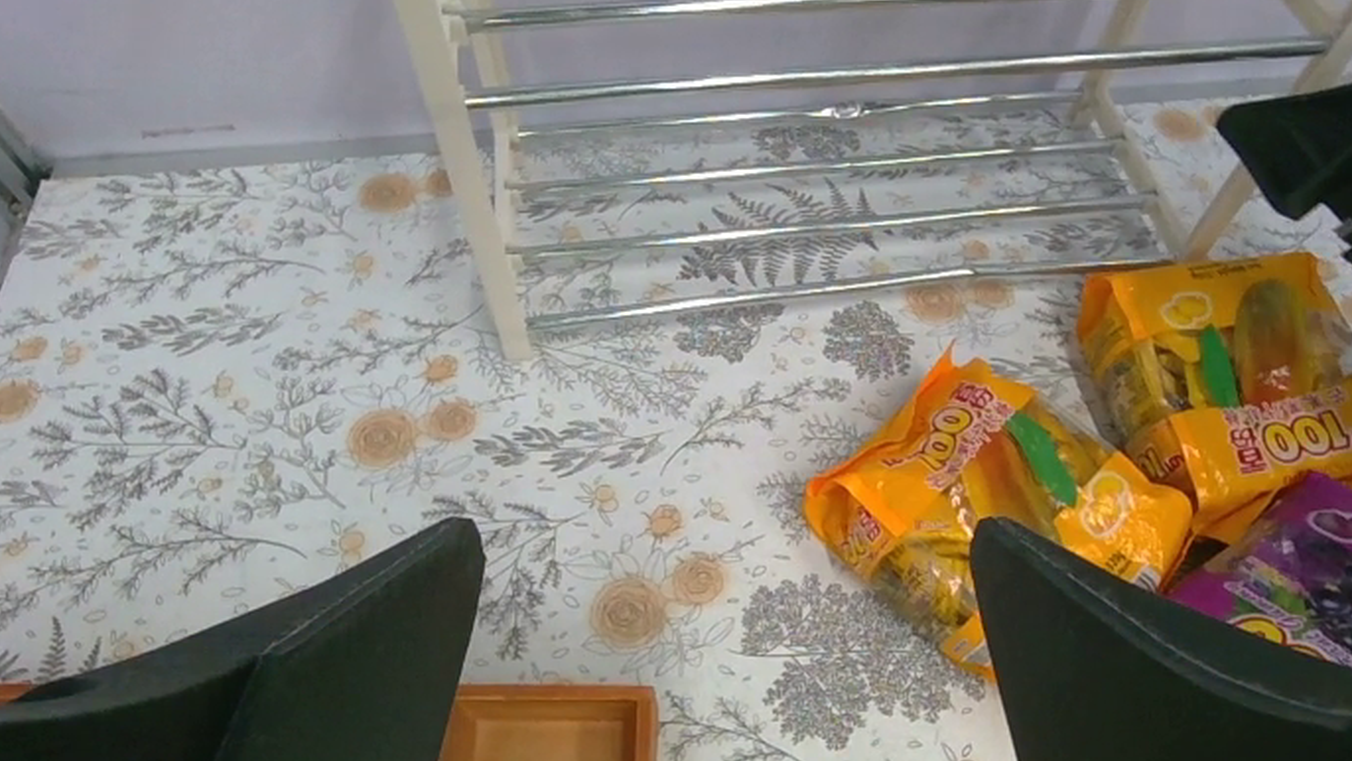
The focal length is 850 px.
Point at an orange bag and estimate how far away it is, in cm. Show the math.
Pixel: (1246, 395)
Edge pixels: (1118, 427), (1350, 336)
Apparent span = √((1350 - 1118)² + (427 - 336)²) = 249 px
True span ≈ 14.0 cm
Distance = focal length · true span / apparent span = 850 · 14.0 / 249 = 47.8 cm
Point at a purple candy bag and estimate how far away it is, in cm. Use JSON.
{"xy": [1339, 582], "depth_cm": 37.6}
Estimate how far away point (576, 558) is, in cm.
45.9
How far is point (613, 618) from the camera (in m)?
0.443
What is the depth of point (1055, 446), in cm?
43.3
